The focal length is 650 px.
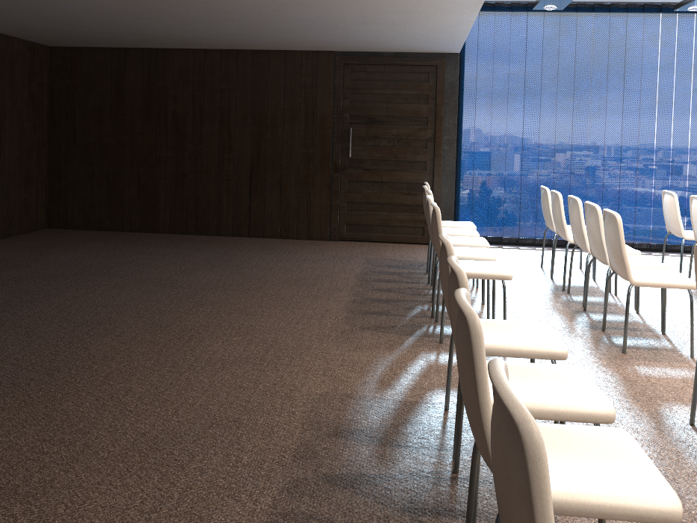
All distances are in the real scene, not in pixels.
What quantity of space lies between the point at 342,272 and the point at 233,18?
2.71m

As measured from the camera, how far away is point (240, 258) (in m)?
7.16

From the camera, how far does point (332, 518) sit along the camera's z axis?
2427mm

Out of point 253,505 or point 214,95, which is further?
point 214,95

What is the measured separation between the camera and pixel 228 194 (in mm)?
8586

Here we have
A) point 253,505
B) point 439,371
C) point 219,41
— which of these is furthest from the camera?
point 219,41

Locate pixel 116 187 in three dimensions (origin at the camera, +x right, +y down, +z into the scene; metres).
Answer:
(-3.10, -0.98, 8.73)

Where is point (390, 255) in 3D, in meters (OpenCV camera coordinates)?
(0.49, -0.08, 7.66)

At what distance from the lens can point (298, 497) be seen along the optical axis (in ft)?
8.38

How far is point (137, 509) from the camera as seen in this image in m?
2.44

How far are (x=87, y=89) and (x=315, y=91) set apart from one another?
121 inches

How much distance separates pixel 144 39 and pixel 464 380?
708 cm

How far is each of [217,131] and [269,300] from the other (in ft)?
12.5

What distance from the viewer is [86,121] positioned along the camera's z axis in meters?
8.61

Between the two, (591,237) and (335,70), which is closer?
(591,237)

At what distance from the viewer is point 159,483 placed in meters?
2.62

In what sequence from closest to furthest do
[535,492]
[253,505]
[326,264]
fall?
[535,492] → [253,505] → [326,264]

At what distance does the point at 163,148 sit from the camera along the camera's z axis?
857 cm

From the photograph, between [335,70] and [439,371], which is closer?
[439,371]

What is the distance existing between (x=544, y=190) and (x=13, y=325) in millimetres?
4964

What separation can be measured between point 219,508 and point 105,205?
7.10 m

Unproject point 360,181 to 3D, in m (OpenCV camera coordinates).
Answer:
(0.16, -1.04, 8.43)

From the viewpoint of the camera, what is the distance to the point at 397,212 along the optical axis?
27.8 feet
